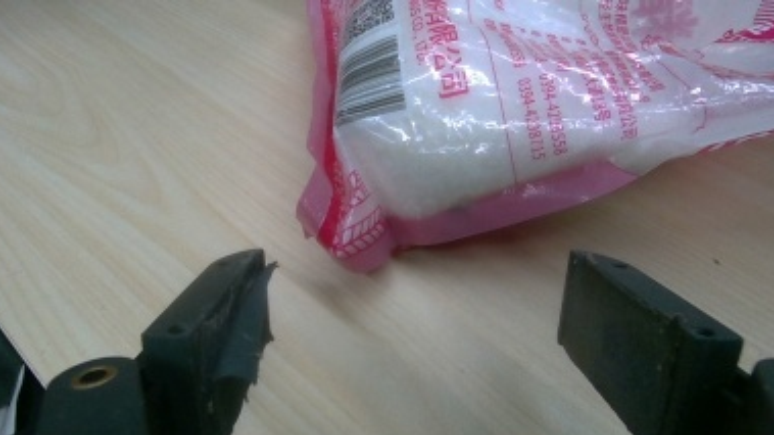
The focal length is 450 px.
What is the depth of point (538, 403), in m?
0.12
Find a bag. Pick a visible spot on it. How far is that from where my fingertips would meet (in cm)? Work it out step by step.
Where the fingertips would meet: pixel (408, 270), depth ≈ 11.2 cm
Bag: pixel (501, 107), depth ≈ 11.2 cm
Forward = object depth - fingertip depth = 11.2 - 11.2 = 0.0 cm
Right of the fingertips ≈ 2.4 cm
Down from the fingertips ≈ -4.1 cm
Straight-line distance = √(forward² + right² + down²) = √(0.0² + 2.4² + (-4.1)²) = 4.8 cm
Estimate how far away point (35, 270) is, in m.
0.15
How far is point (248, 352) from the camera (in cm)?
7.8
